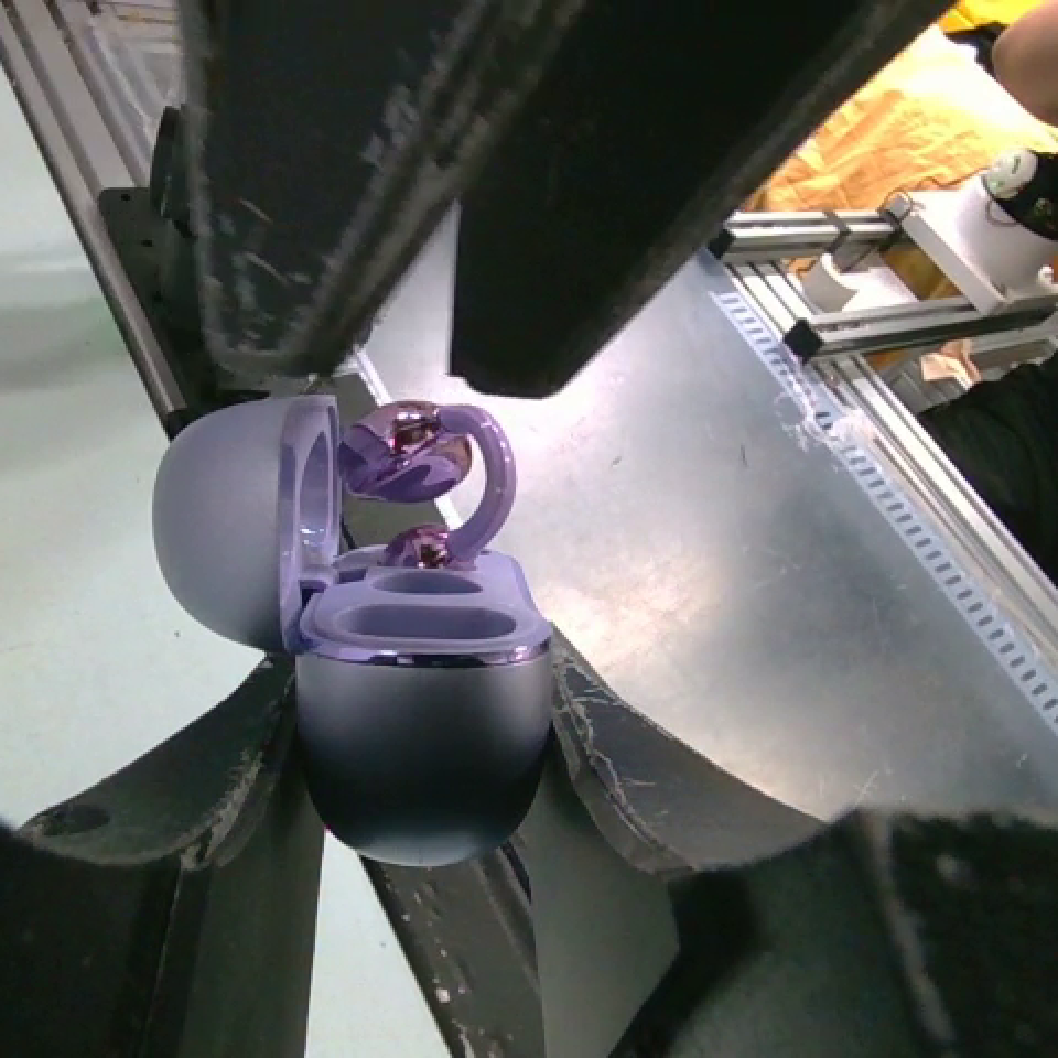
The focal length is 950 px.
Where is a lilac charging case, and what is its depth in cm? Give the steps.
Pixel: (419, 644)
Endpoints: (231, 408), (513, 830)
Apparent size = √((513 − 231)² + (830 − 408)²) = 508 px
Physical size ≈ 5.3 cm
Distance = focal length × physical size / apparent size = 950 × 5.3 / 508 = 9.9 cm
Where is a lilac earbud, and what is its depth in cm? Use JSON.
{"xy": [406, 461], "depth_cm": 12.8}
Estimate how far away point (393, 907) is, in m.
0.395
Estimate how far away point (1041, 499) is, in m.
0.820
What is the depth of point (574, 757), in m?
0.096
